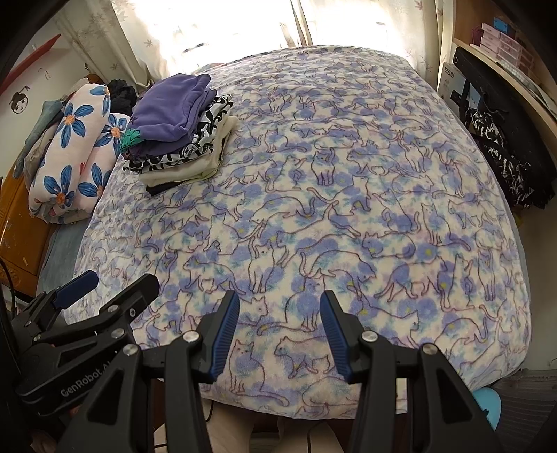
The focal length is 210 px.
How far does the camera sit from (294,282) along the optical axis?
0.386m

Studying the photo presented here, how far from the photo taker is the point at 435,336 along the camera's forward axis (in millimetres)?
270

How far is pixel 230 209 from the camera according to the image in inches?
19.29

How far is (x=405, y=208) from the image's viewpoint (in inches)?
15.81

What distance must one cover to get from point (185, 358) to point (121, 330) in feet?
0.121

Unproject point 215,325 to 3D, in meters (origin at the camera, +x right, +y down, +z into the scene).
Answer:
(-0.032, 0.043, 0.097)

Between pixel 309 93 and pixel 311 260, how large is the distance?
1.929 ft

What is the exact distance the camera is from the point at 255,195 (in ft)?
1.613

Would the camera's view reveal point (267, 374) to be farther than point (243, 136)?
No

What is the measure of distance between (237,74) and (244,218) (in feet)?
2.769

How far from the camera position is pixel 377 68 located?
61.7cm

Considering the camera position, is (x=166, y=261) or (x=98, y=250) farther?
(x=98, y=250)

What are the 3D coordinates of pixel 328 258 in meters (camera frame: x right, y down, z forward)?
(0.092, 0.036, 0.395)

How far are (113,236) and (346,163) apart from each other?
2.445ft

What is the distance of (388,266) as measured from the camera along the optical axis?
36.2 cm

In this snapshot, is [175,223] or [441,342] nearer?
[441,342]

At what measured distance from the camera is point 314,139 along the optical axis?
20.67 inches
